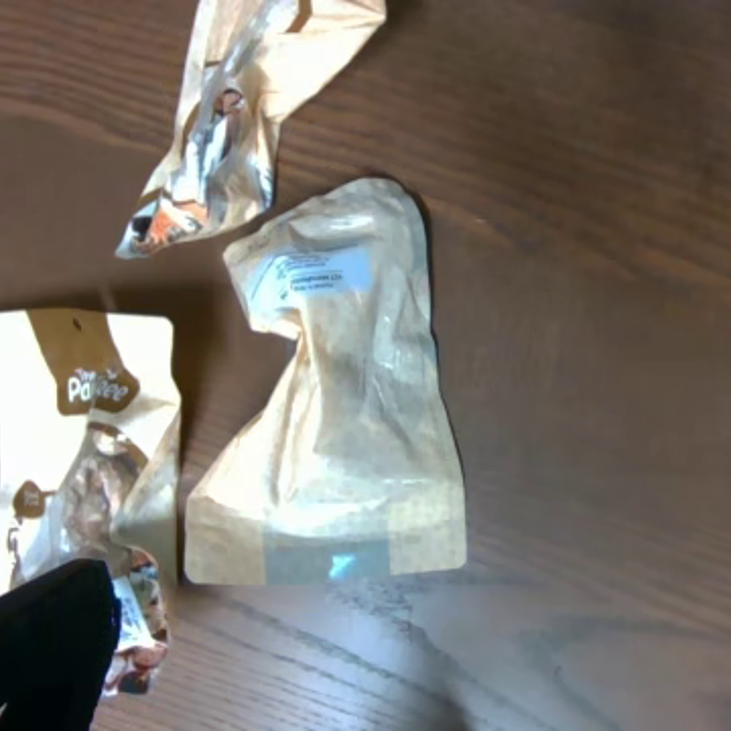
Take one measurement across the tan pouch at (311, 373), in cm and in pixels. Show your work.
Real span ~ 20.5 cm
Edges: (299, 209), (328, 579)
Span in the image = sqrt((328 - 299)**2 + (579 - 209)**2) = 371 px
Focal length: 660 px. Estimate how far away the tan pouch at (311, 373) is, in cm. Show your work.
Depth = focal length * real span / span in the image = 660 * 20.5 / 371 = 36.5 cm
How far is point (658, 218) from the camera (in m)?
0.38
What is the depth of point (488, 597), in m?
0.38
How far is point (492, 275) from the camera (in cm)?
38.7
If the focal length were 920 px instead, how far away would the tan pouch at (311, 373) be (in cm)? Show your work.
Depth = focal length * real span / span in the image = 920 * 20.5 / 371 = 50.8 cm
